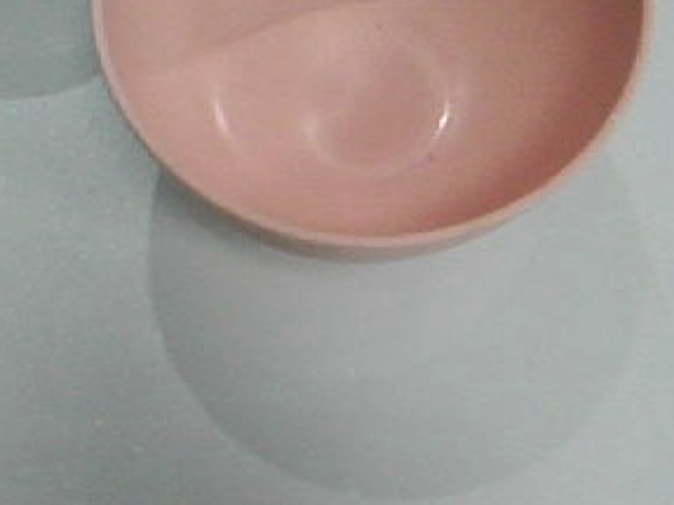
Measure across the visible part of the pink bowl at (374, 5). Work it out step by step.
Real span ~ 13.3 cm
Edge pixels: (95, 24), (646, 24)
Span in pixels = 646 - 95 = 551 px
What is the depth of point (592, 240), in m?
0.32
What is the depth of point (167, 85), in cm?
31.1
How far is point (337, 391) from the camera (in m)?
0.31
